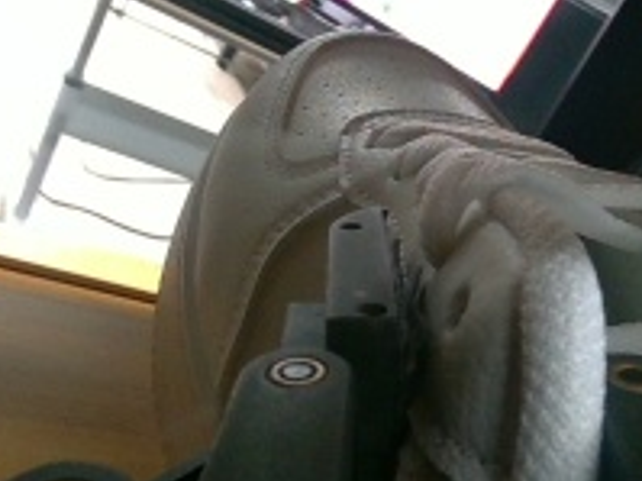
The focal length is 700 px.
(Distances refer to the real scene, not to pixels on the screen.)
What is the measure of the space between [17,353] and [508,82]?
4.994 ft

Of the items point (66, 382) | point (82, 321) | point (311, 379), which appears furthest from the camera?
point (82, 321)

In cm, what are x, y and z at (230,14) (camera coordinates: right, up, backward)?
(-12.4, 31.6, -101.8)

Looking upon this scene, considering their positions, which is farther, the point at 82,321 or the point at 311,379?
the point at 82,321

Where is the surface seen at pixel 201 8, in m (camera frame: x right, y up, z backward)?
(-0.162, 0.321, -1.007)

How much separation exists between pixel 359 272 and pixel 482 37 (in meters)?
1.596

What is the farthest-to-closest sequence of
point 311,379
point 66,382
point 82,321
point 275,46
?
point 275,46, point 82,321, point 66,382, point 311,379

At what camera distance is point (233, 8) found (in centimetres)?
101.6

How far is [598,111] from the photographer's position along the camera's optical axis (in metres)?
1.392

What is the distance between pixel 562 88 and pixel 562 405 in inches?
59.07

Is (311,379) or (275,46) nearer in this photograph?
(311,379)

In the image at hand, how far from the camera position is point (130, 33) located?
70.18 inches

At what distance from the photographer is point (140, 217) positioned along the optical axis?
2106 millimetres

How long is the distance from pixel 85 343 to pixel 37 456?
48 millimetres

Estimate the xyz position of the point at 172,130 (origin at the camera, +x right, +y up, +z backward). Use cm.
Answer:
(-36.4, 27.1, -180.2)

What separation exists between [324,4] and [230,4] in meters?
0.690

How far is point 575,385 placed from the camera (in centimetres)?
7.3

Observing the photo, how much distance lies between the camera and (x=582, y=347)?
7.5 cm

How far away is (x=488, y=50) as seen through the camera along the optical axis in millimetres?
1585

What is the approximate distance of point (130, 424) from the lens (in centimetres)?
20.1

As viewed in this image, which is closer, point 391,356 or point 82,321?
point 391,356

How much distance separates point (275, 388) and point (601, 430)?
0.115ft

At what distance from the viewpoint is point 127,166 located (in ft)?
7.401
